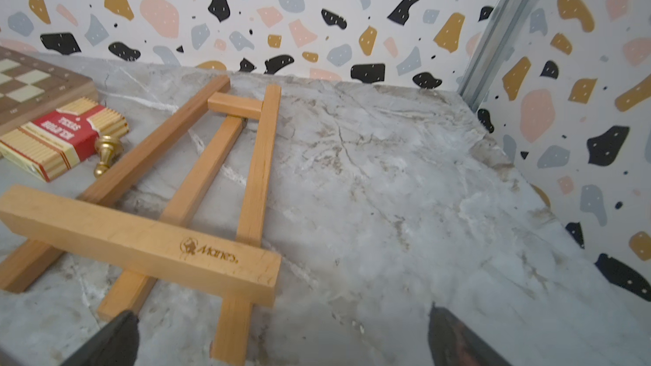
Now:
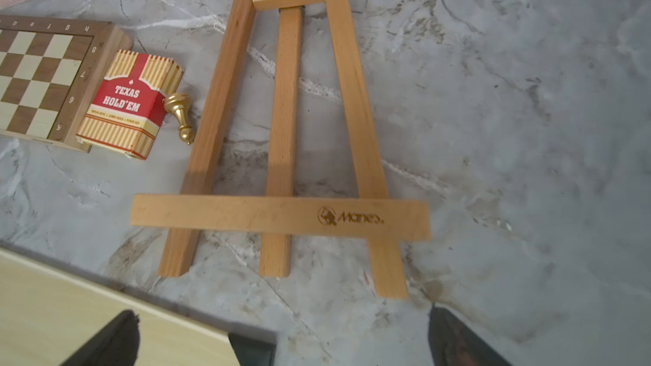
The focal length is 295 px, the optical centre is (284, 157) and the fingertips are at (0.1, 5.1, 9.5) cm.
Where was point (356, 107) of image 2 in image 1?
[255, 187]
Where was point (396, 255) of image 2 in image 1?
[244, 316]
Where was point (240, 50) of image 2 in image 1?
[181, 126]
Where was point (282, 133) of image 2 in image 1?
[187, 194]
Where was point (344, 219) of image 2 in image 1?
[203, 252]
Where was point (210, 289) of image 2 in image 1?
[30, 323]
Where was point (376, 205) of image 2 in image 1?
[237, 247]
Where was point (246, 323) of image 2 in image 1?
out of view
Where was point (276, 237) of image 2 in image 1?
[135, 275]
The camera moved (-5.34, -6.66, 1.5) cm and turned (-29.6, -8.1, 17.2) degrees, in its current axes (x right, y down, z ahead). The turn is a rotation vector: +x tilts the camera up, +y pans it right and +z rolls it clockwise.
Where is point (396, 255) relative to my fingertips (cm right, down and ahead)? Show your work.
In image 1: (244, 316)
Lens distortion: small
Corrected for the turn = (244, 316) rotated by (29.6, 8.1, -17.2) degrees = (310, 150)
Disparity in y = 150 - 255 = -105 px
Pixels from centre = 150 - 157 = -7 px
Depth = (focal length * move down - pixels from centre * move ahead) / disparity = (295 * (-6.66) - (-7) * 1.5) / (-105) = (-1964.7 - (-10.5)) / (-105) = -1954.2 / (-105) = 18.6 cm
Right of the camera ≈ 7.1 cm
Down from the camera ≈ 5.8 cm
From the fingertips = (right, down, depth) - fingertips = (7.1, 5.8, 18.6) - (0.1, 5.1, 9.5) = (7.0, 0.7, 9.1) cm
Between the fingers? no
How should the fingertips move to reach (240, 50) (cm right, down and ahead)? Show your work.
In image 1: (181, 126)
Lens distortion: small, but non-square pixels can throw off triangulation
Estimated depth ≈ 25.4 cm
Right of the camera ≈ -3.8 cm
Down from the camera ≈ -8.6 cm
From the fingertips = (right, down, depth) - fingertips = (-3.8, -8.6, 25.4) - (0.1, 5.1, 9.5) = (-3.9, -13.7, 15.9) cm
Between the fingers? no
